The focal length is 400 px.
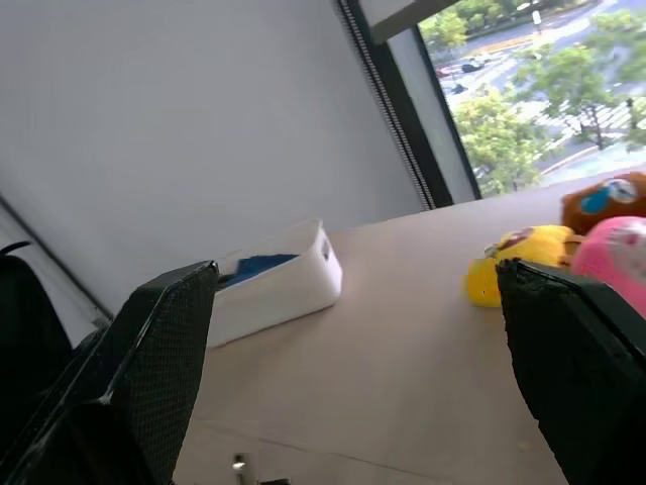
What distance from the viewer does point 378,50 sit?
29.69 inches

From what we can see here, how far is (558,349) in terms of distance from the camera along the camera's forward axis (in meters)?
0.07

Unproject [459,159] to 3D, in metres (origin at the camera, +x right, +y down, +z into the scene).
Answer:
(0.333, -0.196, 0.935)

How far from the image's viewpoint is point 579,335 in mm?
66

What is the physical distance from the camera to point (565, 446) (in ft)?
0.24

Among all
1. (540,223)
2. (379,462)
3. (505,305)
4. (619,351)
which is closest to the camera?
(619,351)

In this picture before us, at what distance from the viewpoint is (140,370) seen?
61mm

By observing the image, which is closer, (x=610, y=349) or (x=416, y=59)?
(x=610, y=349)

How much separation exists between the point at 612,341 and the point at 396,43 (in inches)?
31.33

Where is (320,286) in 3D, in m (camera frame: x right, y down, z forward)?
(0.003, 0.057, 0.512)

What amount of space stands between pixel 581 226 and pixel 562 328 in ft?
1.09

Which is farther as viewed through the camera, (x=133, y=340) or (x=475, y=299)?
(x=475, y=299)

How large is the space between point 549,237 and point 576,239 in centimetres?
2.0

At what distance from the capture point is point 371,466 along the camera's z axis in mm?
311

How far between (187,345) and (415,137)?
81.3cm

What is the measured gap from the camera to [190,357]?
0.08 meters

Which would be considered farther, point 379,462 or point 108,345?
point 379,462

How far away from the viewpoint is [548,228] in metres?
0.34

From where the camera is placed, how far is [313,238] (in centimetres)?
56.8

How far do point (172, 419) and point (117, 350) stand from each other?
1.8 cm

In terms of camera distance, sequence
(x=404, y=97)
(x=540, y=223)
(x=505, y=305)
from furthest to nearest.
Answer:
1. (x=404, y=97)
2. (x=540, y=223)
3. (x=505, y=305)

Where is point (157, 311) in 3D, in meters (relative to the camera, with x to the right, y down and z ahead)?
(-0.028, 0.012, 0.069)
